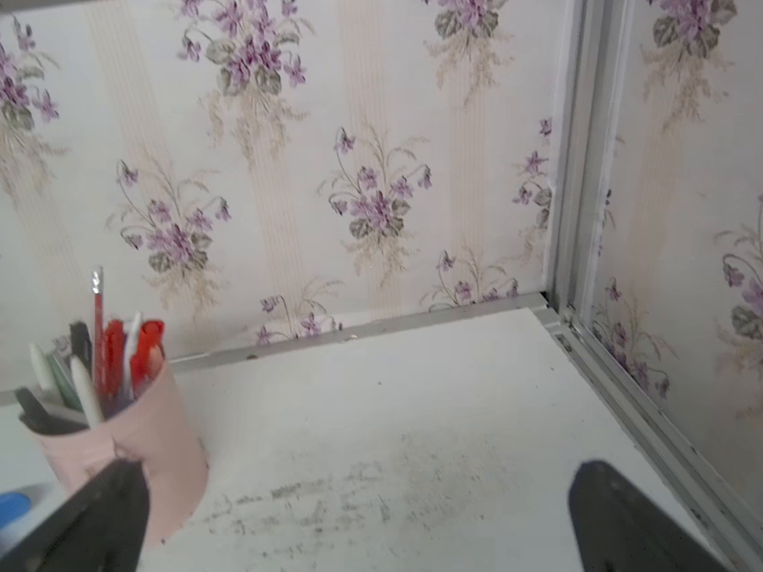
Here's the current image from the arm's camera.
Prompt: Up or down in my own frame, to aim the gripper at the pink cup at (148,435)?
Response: Down

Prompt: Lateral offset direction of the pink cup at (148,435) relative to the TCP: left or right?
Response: Left

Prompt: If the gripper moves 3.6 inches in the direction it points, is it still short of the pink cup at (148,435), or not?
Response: Yes

